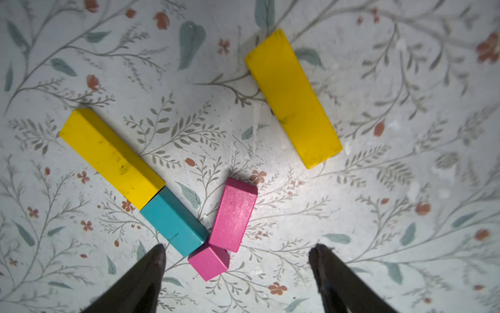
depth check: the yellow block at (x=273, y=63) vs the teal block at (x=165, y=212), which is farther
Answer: the teal block
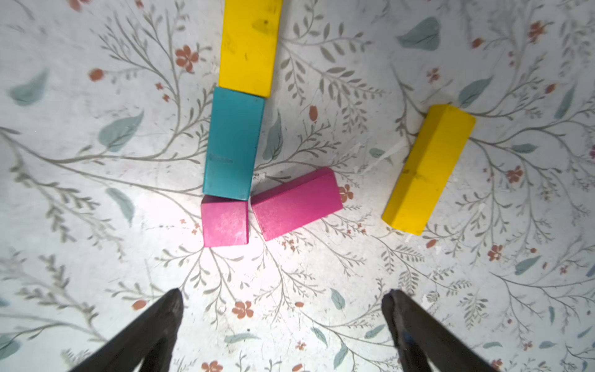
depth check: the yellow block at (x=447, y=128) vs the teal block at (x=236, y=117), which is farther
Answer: the yellow block
